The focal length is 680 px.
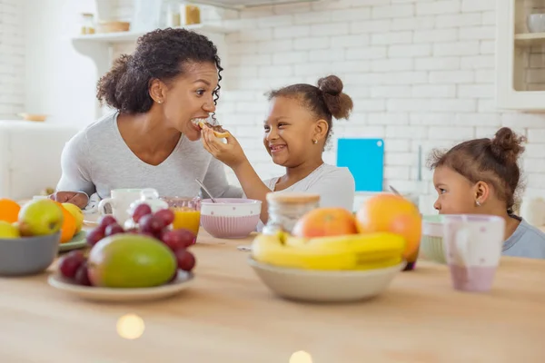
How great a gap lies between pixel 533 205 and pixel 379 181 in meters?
0.89

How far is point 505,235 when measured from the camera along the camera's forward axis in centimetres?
214

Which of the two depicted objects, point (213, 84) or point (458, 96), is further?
point (458, 96)

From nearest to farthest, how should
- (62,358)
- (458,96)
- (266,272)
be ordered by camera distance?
(62,358) → (266,272) → (458,96)

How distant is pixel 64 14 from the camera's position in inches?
201

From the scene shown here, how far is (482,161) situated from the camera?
2264 mm

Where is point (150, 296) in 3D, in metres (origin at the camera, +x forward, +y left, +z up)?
(0.98, 0.18, -0.16)

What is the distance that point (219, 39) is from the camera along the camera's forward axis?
430cm

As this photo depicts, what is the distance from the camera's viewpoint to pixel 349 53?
3967 millimetres

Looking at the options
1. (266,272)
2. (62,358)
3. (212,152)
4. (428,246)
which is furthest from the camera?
(212,152)

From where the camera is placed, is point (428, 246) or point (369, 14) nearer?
point (428, 246)

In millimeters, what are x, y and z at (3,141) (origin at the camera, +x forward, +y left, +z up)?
(4285, 1696, 254)

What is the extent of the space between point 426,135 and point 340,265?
291cm

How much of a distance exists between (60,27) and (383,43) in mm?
2597

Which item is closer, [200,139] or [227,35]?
[200,139]

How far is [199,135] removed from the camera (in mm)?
2631

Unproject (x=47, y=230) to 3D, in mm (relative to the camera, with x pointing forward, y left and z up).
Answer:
(1188, 392, -85)

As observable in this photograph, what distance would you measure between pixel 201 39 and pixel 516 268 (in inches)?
66.5

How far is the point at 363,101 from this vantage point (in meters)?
3.92

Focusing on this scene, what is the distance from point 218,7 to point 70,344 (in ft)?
12.0

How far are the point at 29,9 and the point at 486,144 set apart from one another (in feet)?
13.5

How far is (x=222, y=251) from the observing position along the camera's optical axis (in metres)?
1.48

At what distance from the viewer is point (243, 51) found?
431cm
